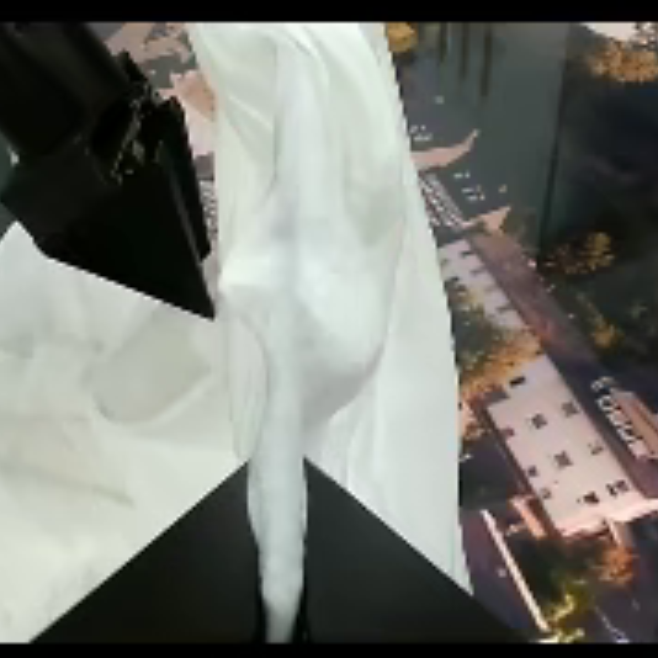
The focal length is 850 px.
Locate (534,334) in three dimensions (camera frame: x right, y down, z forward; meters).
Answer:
(0.130, 0.004, 0.550)

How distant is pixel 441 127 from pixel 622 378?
26.6 cm

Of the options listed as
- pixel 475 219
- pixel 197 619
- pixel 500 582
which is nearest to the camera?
pixel 197 619

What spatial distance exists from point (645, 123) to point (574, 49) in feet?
0.353

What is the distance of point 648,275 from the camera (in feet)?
1.877

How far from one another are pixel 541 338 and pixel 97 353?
27.6cm

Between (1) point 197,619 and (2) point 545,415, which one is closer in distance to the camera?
(1) point 197,619

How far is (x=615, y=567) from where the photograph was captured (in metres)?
0.449

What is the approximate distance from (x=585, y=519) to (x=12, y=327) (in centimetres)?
35.8

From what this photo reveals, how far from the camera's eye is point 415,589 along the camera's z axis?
112 mm

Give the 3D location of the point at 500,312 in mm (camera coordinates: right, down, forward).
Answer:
(112, -11, 564)

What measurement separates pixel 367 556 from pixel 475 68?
0.671 m

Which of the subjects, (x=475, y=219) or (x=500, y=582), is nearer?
(x=500, y=582)

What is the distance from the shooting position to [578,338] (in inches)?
21.47

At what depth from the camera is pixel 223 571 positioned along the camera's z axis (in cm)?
11.2

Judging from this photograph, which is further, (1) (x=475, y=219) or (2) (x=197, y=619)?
(1) (x=475, y=219)

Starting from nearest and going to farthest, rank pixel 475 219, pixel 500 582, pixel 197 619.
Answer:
pixel 197 619, pixel 500 582, pixel 475 219

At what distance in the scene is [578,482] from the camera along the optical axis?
481 millimetres

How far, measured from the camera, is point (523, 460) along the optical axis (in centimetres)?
49.2

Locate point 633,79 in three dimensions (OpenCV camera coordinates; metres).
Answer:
(0.239, -0.196, 0.702)

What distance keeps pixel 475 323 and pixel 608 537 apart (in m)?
0.162

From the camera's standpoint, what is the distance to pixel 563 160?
650 millimetres

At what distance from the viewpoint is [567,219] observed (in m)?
0.612
